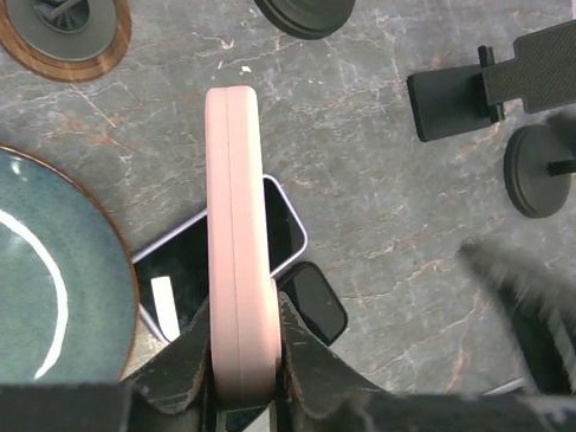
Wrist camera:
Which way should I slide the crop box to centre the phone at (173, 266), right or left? left
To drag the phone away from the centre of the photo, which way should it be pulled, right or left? left
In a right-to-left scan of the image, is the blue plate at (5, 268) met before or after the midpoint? after
